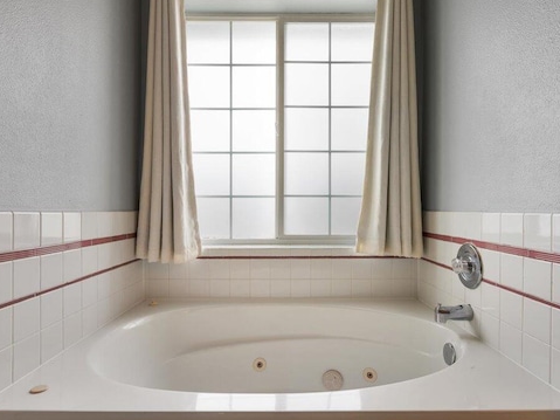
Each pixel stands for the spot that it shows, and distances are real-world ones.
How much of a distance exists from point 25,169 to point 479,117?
159cm

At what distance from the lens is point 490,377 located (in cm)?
112

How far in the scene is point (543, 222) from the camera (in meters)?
1.10

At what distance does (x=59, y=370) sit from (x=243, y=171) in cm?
140

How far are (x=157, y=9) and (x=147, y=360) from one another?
169 centimetres

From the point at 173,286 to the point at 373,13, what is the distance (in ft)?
6.25

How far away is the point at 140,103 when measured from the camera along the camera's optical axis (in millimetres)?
2131

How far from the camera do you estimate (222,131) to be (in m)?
2.28

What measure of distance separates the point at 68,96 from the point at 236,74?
1088 millimetres

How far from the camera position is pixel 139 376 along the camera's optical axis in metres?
1.57

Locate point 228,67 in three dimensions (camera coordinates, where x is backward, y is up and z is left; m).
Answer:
(-2.28, 0.83, 0.30)

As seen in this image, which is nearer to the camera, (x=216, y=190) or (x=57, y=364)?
(x=57, y=364)

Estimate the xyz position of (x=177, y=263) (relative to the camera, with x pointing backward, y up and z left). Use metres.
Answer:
(-2.06, -0.29, 0.54)

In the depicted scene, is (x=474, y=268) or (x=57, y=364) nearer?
(x=57, y=364)

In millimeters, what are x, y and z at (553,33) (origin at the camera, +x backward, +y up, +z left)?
(-1091, 497, -771)

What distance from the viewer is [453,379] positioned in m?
1.11

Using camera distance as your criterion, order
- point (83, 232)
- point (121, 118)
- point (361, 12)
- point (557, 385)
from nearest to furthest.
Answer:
point (557, 385)
point (83, 232)
point (121, 118)
point (361, 12)

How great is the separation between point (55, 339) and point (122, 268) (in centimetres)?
57

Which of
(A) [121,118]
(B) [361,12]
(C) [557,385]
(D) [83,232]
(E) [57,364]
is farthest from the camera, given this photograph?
(B) [361,12]

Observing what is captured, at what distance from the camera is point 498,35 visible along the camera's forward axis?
138 cm

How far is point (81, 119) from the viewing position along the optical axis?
4.89 ft

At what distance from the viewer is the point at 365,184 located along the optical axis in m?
2.04

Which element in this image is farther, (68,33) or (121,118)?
(121,118)
